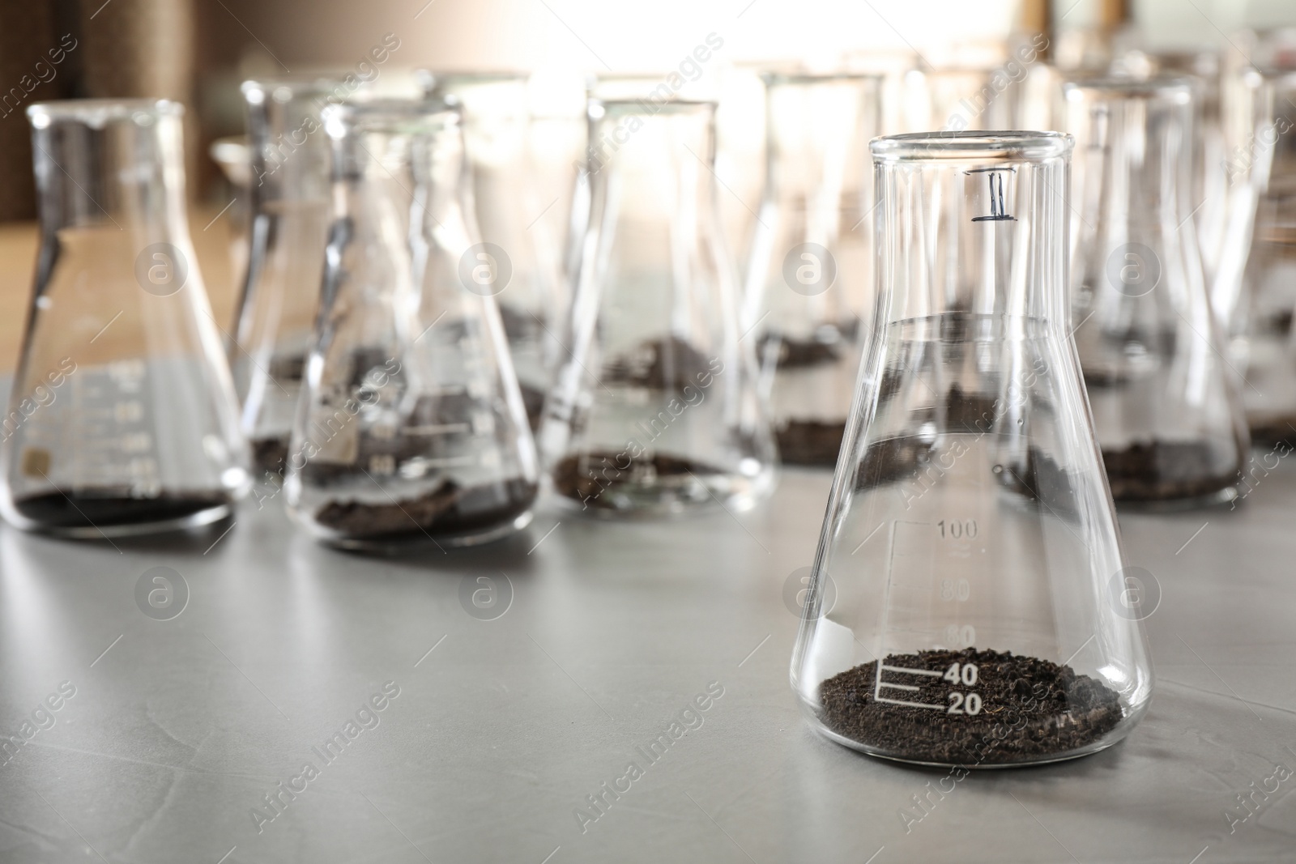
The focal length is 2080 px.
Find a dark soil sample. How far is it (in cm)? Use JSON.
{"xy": [985, 721], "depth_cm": 37.9}
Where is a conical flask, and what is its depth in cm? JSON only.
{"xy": [969, 485], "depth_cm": 38.6}
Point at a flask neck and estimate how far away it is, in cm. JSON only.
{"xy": [974, 241], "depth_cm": 38.7}
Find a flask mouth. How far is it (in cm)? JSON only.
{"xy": [969, 146], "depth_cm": 37.3}
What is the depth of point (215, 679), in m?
0.447
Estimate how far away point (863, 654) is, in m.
0.391
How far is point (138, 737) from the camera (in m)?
0.415
